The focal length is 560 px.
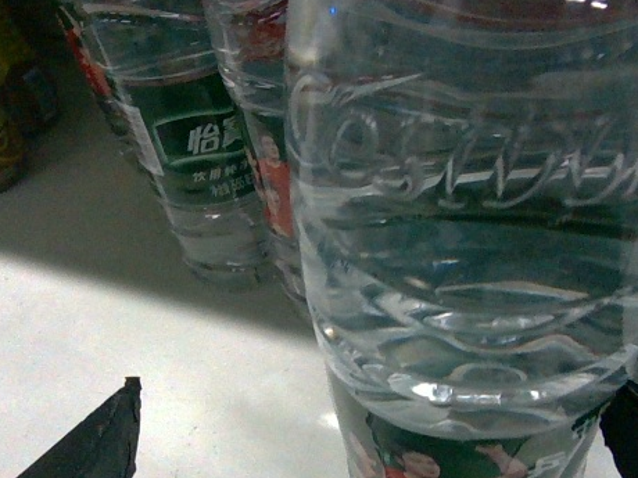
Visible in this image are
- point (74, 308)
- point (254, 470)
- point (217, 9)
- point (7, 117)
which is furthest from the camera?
point (7, 117)

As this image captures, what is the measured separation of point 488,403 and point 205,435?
17.1cm

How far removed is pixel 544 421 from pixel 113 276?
0.265m

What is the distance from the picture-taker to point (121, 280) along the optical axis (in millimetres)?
300

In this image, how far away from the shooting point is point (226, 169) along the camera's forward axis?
0.227 m

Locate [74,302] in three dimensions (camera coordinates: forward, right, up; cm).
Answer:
(29.1, -13.1, -3.4)

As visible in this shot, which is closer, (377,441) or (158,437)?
(377,441)

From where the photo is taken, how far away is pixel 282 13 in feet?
0.502

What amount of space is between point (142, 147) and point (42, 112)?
0.229m

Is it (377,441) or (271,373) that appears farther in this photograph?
(271,373)

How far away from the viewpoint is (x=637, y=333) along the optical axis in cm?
7.4

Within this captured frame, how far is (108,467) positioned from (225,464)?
0.141 metres

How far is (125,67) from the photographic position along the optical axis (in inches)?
7.92

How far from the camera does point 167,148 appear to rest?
0.219m

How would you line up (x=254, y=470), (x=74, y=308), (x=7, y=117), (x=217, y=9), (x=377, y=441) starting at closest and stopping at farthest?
1. (x=377, y=441)
2. (x=217, y=9)
3. (x=254, y=470)
4. (x=74, y=308)
5. (x=7, y=117)

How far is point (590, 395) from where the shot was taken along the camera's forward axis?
8.4 centimetres

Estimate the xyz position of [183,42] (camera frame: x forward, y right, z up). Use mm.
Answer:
(192, -46, 67)

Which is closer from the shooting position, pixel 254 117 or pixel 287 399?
pixel 254 117

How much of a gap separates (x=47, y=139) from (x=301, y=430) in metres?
0.316

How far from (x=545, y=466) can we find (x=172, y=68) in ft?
0.559

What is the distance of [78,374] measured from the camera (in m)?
0.256

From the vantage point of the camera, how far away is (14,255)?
32.6cm

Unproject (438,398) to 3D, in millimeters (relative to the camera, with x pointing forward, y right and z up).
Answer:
(81, 18, -24)
